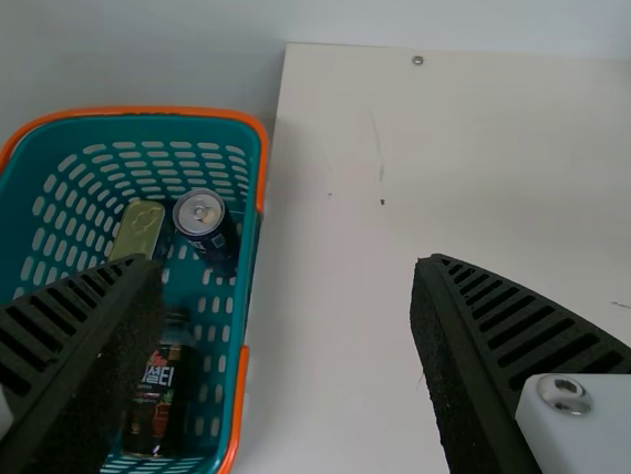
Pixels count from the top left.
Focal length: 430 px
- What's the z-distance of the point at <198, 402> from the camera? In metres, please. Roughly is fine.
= 0.53
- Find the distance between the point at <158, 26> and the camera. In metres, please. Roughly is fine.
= 0.55
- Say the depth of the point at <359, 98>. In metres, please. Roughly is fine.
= 0.52
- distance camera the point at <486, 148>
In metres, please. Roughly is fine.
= 0.49
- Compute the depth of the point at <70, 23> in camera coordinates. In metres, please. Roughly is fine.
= 0.56
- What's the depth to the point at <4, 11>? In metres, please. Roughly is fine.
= 0.51
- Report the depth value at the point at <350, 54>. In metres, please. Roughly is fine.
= 0.55
